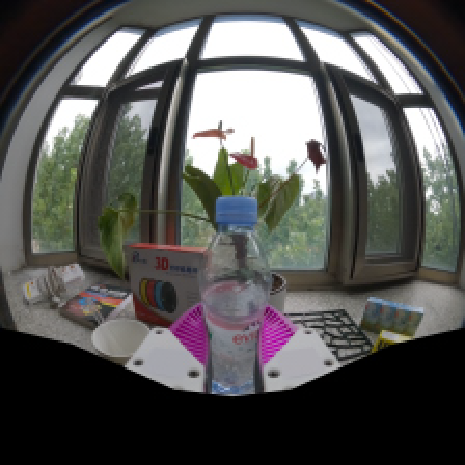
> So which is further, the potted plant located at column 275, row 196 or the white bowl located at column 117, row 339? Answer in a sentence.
The potted plant is farther.
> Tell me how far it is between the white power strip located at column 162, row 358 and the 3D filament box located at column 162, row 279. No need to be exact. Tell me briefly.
Close to 35 centimeters.
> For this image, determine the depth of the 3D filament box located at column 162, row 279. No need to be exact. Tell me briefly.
Depth: 39 centimeters.
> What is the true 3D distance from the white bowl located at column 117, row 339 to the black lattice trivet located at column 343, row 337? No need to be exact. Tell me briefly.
Looks like 47 centimeters.
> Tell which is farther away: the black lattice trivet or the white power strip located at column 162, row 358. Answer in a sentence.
That would be the black lattice trivet.
